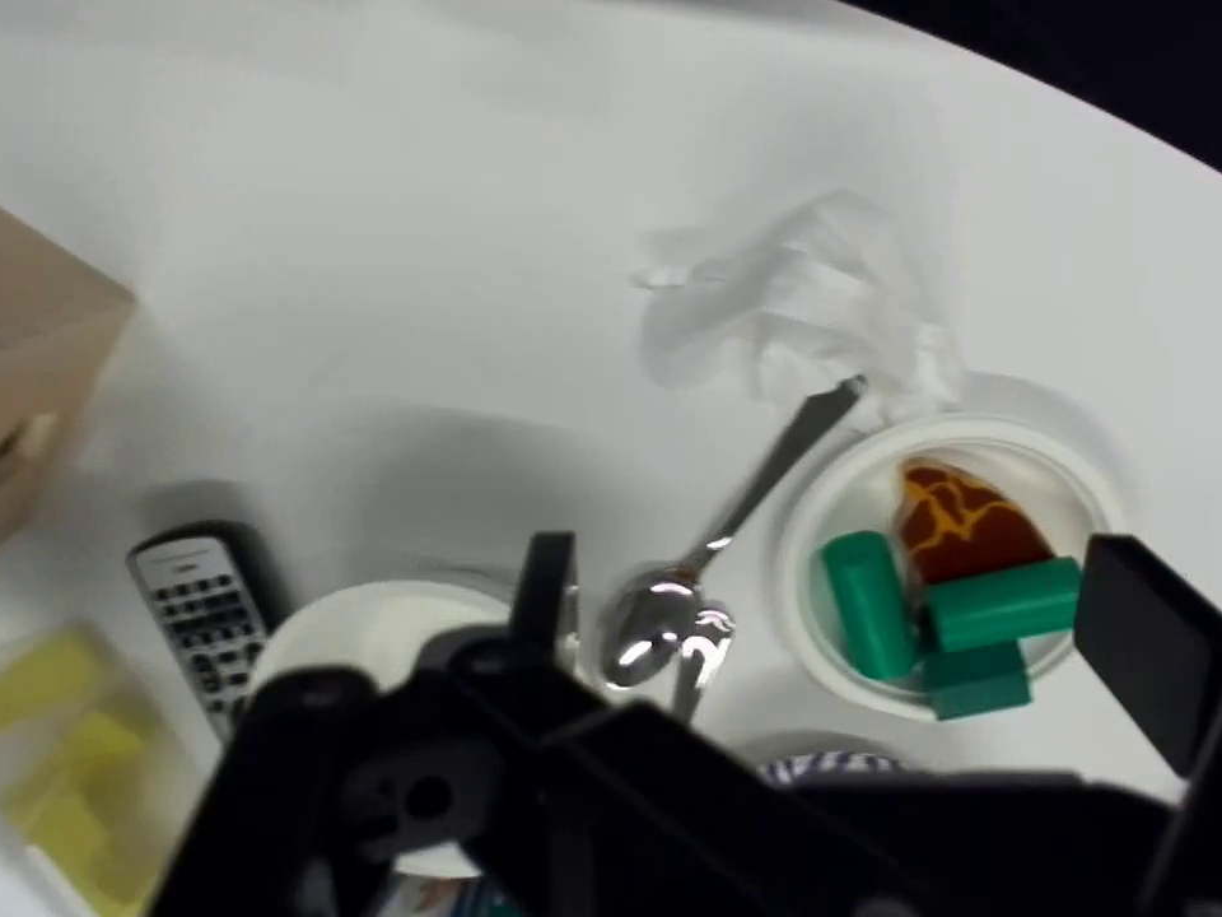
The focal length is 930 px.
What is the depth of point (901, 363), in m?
0.382
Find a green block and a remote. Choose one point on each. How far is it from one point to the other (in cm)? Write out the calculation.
Green block: pixel (975, 679), depth ≈ 38.6 cm
Remote: pixel (200, 568), depth ≈ 41.7 cm
Offset across the image ≈ 33.8 cm
Depth offset = 41.7 − 38.6 = 3.1 cm
Distance = √(offset across the image² + depth offset²) = √(33.8² + 3.1²) = 33.9 cm
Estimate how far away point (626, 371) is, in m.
0.394
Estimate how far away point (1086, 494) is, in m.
0.402
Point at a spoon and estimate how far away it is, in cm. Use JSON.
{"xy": [658, 603], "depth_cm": 42.6}
